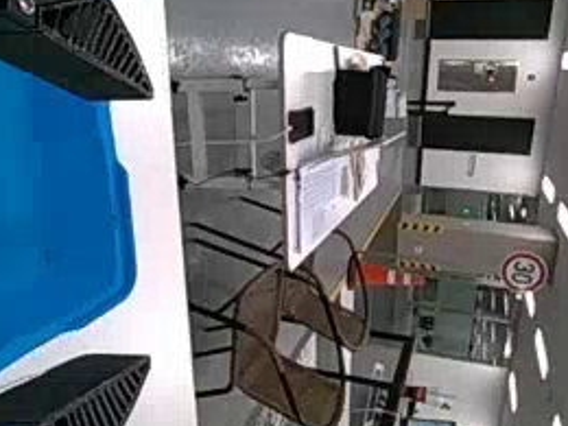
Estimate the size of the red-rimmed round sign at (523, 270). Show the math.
Real span: about 42.2 cm
Edges: (503, 270), (547, 270)
Span in the image = 547 - 503 = 44 px
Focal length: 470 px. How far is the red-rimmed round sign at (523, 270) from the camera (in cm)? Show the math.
Distance from the camera = focal length * real span / span in the image = 470 * 42.2 / 44 = 450.8 cm
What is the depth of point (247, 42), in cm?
246.0
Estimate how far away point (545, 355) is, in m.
7.513
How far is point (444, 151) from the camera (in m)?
9.644
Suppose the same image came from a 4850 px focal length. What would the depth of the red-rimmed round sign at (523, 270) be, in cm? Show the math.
Distance from the camera = focal length * real span / span in the image = 4850 * 42.2 / 44 = 4651.6 cm
